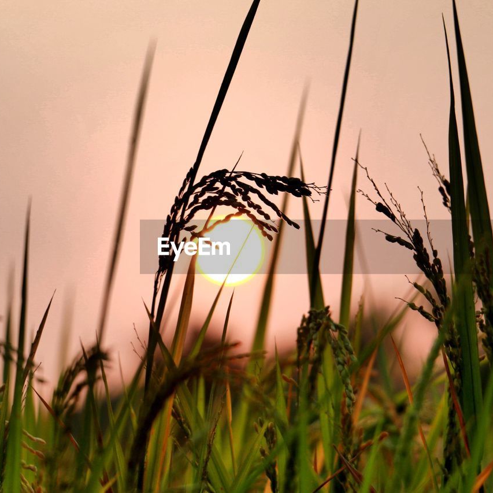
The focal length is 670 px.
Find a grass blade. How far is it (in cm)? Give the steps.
Pixel: (462, 272)
Opposite edges: (444, 26), (470, 432)
Apparent span = sqrt((470 - 444)**2 + (432 - 26)**2) = 407 px
True span ~ 30.0 cm
Depth = focal length * true span / apparent span = 670 * 30.0 / 407 = 49.4 cm
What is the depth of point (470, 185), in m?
0.519
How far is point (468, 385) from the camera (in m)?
0.483
